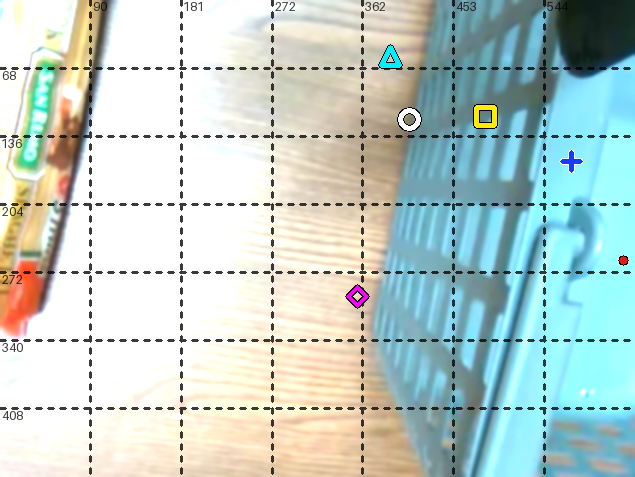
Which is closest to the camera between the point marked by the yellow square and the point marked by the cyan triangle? point marked by the yellow square
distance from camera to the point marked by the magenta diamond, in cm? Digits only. 43.2
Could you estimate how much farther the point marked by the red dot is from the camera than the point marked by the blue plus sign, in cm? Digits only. 28.8
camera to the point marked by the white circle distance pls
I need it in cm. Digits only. 42.3
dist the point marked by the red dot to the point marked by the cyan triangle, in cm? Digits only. 24.1
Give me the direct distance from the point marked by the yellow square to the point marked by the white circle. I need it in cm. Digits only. 18.3
